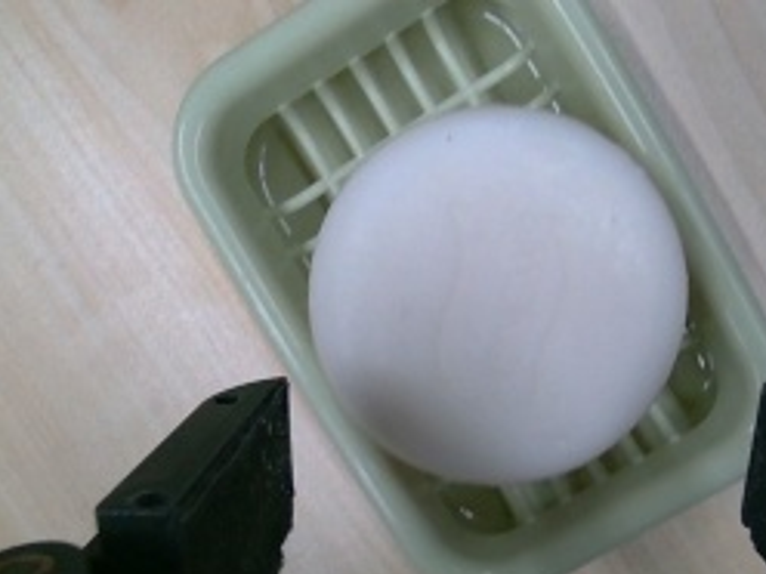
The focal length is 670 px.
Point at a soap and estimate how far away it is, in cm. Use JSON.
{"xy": [498, 288], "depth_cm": 10.8}
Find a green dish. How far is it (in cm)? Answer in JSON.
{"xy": [223, 186], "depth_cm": 13.1}
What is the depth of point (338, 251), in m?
0.111
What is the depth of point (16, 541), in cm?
17.6
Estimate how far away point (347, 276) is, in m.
0.110
